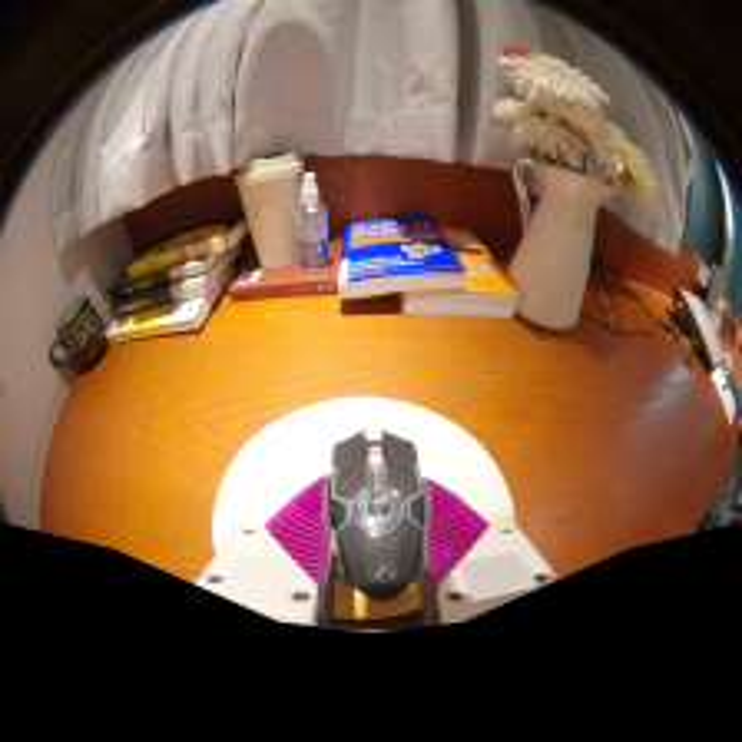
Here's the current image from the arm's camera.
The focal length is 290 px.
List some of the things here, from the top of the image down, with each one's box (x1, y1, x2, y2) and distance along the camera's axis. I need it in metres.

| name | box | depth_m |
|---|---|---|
| white travel cup | [235, 152, 301, 268] | 0.283 |
| white pitcher vase | [507, 159, 616, 331] | 0.288 |
| clear spray bottle | [295, 172, 328, 272] | 0.314 |
| blue book | [338, 212, 467, 298] | 0.345 |
| orange book | [401, 225, 517, 318] | 0.324 |
| yellow black book | [126, 225, 229, 278] | 0.316 |
| red book | [229, 238, 341, 301] | 0.365 |
| white round mat | [212, 398, 513, 550] | 0.223 |

